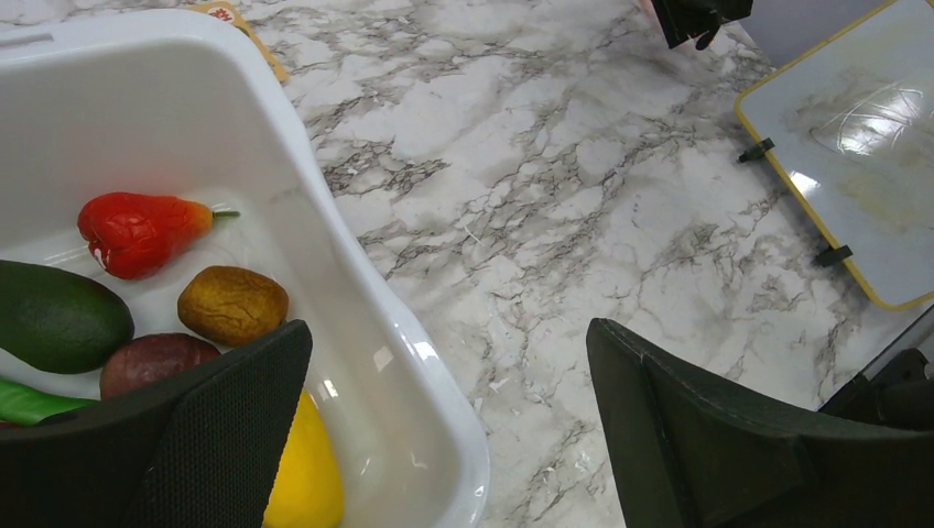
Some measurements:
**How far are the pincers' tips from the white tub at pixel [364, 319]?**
Approx. 11.9 centimetres

